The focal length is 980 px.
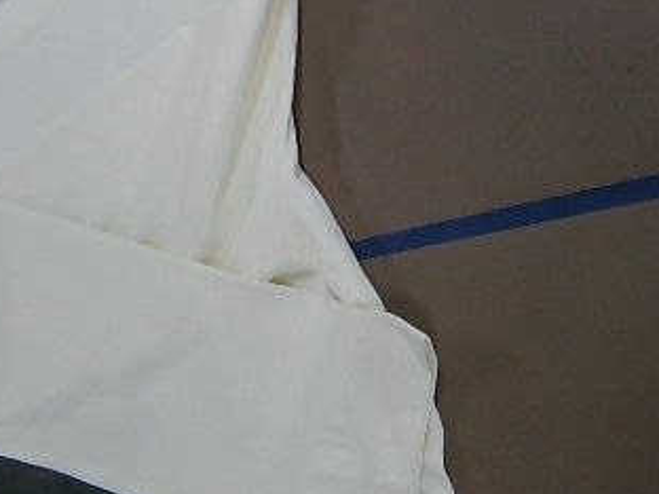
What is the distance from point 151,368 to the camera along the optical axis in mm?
512

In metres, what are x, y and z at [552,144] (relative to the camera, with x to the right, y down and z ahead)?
(0.097, -0.045, 0.421)

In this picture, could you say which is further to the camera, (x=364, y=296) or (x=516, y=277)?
(x=364, y=296)

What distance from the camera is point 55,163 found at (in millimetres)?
555

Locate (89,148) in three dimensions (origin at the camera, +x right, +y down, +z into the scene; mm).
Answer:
(-132, -55, 544)

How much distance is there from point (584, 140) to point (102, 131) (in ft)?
0.875

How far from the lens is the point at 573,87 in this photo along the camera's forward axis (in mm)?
418

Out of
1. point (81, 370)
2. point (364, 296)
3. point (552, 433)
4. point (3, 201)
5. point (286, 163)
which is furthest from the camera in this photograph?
point (3, 201)

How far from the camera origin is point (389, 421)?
446mm

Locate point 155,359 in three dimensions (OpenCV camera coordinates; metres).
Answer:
(-0.089, 0.058, 0.512)

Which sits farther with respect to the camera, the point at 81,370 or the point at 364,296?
the point at 81,370

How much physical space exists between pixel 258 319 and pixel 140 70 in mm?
156

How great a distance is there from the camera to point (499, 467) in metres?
0.425

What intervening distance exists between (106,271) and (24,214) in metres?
0.070

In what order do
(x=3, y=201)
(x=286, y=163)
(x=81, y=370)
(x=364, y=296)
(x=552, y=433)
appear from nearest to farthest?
(x=552, y=433) → (x=364, y=296) → (x=286, y=163) → (x=81, y=370) → (x=3, y=201)

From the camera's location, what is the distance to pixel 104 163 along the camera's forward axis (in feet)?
1.767

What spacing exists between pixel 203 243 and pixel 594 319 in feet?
0.663

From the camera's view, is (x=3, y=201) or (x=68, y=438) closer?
(x=68, y=438)

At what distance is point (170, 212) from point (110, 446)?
4.94 inches

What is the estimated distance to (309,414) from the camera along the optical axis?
1.531 ft

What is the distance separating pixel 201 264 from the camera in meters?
0.503

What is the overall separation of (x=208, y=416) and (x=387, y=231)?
0.432 feet

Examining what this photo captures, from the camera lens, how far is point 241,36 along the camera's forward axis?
0.500 meters
